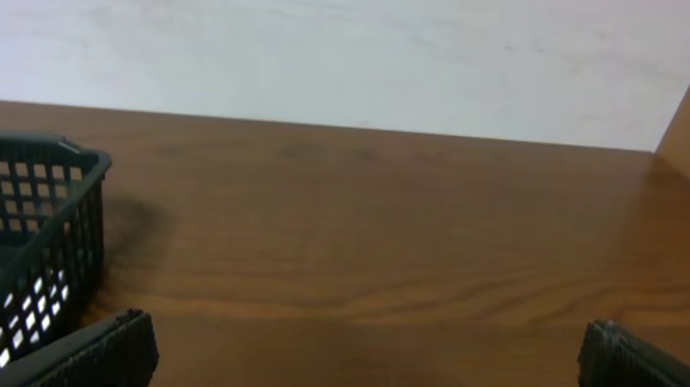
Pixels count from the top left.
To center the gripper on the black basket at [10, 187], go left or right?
left
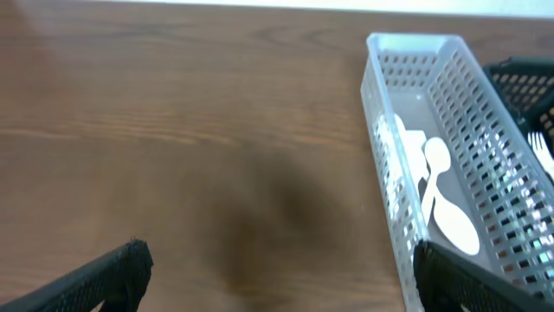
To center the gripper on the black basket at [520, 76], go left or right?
right
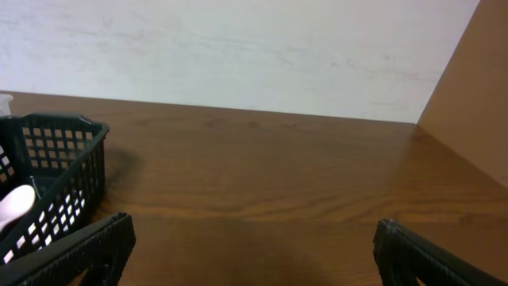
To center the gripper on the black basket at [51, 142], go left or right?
left
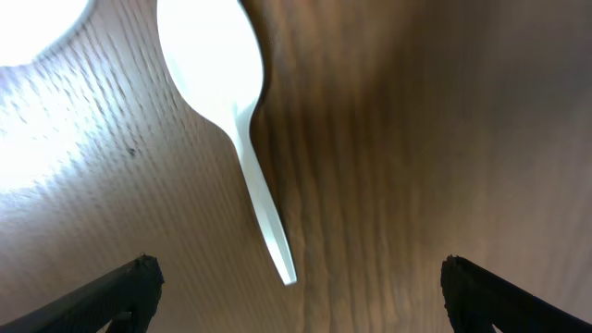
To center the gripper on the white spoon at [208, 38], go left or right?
left
